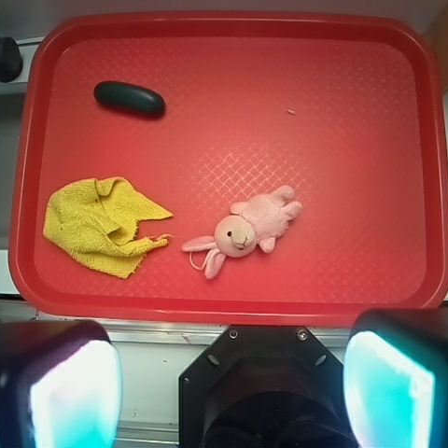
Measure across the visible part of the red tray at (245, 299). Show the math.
True size ≈ 41.8 cm
Edges: (18, 162), (447, 173)
Apparent size = √((447 - 18)² + (173 - 162)²) = 429 px
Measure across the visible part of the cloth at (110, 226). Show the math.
True size ≈ 10.5 cm
Edges: (60, 189), (146, 253)
Apparent size = √((146 - 60)² + (253 - 189)²) = 107 px
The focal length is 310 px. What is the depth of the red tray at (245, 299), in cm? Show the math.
Depth = focal length · true size / apparent size = 310 · 41.8 / 429 = 30.2 cm
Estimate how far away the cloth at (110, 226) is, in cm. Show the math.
Depth = focal length · true size / apparent size = 310 · 10.5 / 107 = 30.4 cm
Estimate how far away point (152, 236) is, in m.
0.294
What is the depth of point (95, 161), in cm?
30.2
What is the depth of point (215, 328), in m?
0.293
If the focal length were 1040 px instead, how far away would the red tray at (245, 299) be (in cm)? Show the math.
Depth = focal length · true size / apparent size = 1040 · 41.8 / 429 = 101.3 cm
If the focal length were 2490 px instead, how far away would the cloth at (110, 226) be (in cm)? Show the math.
Depth = focal length · true size / apparent size = 2490 · 10.5 / 107 = 244.3 cm
